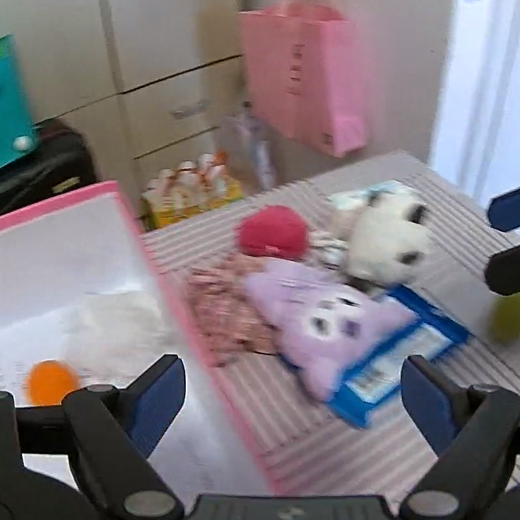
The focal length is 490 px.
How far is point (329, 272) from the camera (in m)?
0.437
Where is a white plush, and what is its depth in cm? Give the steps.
Position in the image: (387, 244)
Edge pixels: (378, 284), (402, 192)
Size in pixels = √((402 − 378)² + (284 − 192)²) = 95 px
Real size ≈ 8.0 cm
Distance from the camera = focal length × real size ÷ size in pixels = 490 × 8.0 ÷ 95 = 41.3 cm
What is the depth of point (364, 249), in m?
0.398
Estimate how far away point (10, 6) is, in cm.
76.4
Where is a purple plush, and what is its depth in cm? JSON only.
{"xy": [326, 322], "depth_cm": 32.4}
